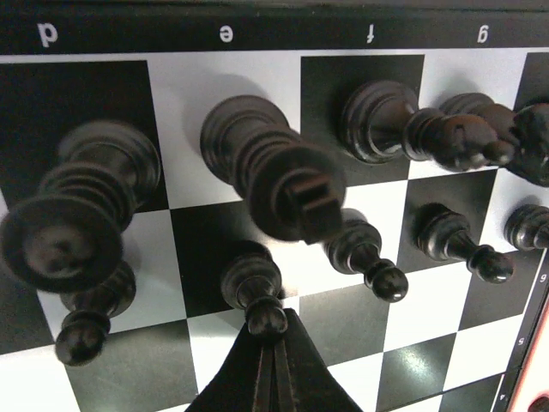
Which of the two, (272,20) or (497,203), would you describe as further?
(497,203)

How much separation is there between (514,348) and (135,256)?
15.5cm

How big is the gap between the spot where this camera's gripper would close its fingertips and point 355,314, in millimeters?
28

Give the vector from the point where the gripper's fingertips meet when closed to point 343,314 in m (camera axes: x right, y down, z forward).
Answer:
(0.022, -0.001, 0.009)

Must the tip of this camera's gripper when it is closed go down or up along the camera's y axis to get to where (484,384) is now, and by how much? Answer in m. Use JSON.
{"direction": "down", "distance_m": 0.042}

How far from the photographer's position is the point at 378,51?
0.250 ft

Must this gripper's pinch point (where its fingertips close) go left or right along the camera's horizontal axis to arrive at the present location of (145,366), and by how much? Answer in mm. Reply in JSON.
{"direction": "left", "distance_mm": 35}

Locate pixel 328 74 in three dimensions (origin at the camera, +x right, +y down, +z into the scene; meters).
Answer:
(0.013, -0.030, 0.075)

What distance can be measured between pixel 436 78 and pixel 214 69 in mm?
54

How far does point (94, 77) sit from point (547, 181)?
9.3 centimetres

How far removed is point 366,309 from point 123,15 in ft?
0.326

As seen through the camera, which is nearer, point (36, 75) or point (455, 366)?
point (36, 75)

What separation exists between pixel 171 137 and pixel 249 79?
0.068 feet

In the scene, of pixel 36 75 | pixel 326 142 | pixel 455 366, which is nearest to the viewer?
pixel 36 75

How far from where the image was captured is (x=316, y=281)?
96 mm

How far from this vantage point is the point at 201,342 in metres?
0.093

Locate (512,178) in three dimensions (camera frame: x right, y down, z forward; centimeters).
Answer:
(7.5, -0.9, 10.3)

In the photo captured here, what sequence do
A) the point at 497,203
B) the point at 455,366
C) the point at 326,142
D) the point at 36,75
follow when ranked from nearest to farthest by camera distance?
the point at 36,75
the point at 326,142
the point at 497,203
the point at 455,366

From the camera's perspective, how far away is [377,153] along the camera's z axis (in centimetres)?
7.5

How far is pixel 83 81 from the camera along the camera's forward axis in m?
0.063

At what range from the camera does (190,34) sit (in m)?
0.065

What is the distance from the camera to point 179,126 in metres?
0.071

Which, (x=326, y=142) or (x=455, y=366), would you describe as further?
(x=455, y=366)

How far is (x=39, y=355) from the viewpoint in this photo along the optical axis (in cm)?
8.2

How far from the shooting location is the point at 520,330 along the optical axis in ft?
0.446

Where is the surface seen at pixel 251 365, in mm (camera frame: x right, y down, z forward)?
(-4, 31, 65)

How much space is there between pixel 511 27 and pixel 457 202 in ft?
0.155
